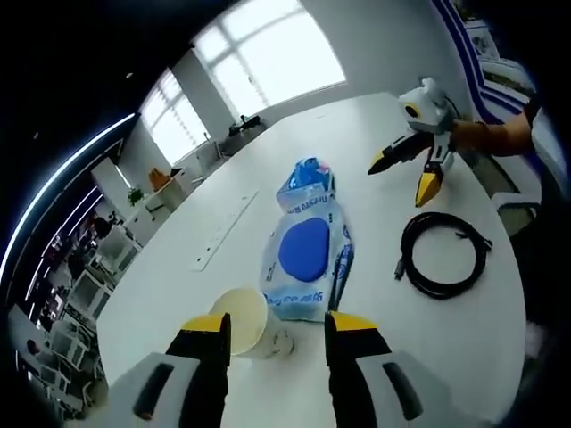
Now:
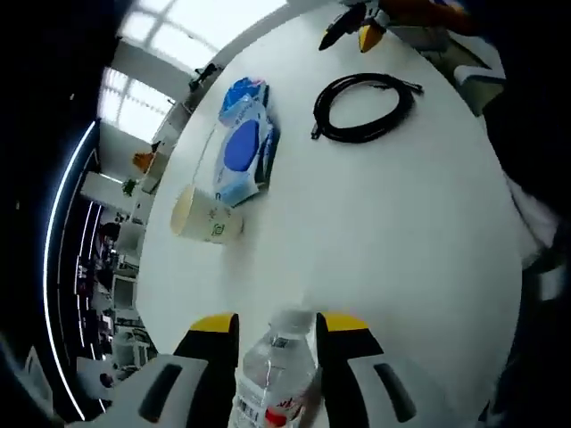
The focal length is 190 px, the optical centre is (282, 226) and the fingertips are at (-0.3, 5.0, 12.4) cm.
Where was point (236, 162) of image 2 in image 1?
[297, 268]
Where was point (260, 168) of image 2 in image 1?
[333, 293]
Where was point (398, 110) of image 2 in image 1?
[475, 272]
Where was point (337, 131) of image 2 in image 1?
[424, 281]
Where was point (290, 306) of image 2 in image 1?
out of view
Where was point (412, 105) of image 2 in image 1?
[483, 266]
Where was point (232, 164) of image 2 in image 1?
[290, 266]
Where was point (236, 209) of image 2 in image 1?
[285, 323]
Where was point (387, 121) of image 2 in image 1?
[467, 284]
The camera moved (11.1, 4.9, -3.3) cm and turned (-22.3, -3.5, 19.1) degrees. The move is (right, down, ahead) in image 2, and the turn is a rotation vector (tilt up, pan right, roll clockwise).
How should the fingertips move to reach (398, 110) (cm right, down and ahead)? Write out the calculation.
In image 1: (475, 272)
Lens distortion: too large to triangulate
Depth ≈ 14.0 cm
Right of the camera ≈ 11.9 cm
Down from the camera ≈ -12.0 cm
From the fingertips = (right, down, depth) − fingertips = (11.9, -12.0, 14.0) − (-0.3, 5.0, 12.4) = (12.2, -17.0, 1.6) cm
Is that point where the fingertips would close? no
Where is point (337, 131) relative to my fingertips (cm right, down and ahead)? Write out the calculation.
In image 1: (424, 281)
Lens distortion: too large to triangulate
Depth ≈ 18.5 cm
Right of the camera ≈ 6.1 cm
Down from the camera ≈ -10.5 cm
From the fingertips = (right, down, depth) − fingertips = (6.1, -10.5, 18.5) − (-0.3, 5.0, 12.4) = (6.4, -15.5, 6.1) cm
Is that point where the fingertips would close? no
